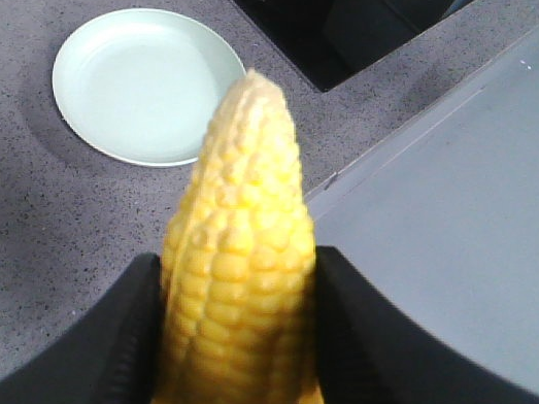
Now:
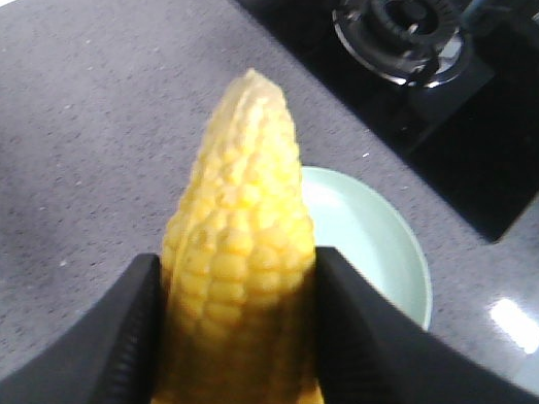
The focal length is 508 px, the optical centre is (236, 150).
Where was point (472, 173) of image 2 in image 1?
[319, 41]
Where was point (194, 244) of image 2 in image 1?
moved
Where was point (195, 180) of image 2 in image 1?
moved
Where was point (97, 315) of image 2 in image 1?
on the gripper
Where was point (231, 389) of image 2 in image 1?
moved
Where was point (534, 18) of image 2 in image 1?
out of view
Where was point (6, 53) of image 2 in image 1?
out of view
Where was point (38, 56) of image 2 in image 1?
out of view
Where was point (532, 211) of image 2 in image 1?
[367, 74]
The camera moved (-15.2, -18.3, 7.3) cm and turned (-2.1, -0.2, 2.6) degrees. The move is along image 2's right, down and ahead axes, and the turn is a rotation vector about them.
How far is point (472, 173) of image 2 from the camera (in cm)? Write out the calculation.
Match in image 1: (319, 41)
Lens distortion: small
Corrected for the turn = (319, 41) rotated by (2.1, 0.2, -2.6) degrees = (316, 18)
Parallax in x = 316 - 472 = -156 px
Pixels from centre = 316 - 236 = 80 px
Depth = (focal length × move right - pixels from centre × move ahead) / parallax = (508 × (-15.2) - 80 × 7.3) / (-156) = (-7721.6 - 584) / (-156) = -8305.6 / (-156) = 53.2 cm
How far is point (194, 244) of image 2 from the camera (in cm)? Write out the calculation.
Match in image 1: it moved, so can't triangulate
Depth by eye ≈ 10.0 cm
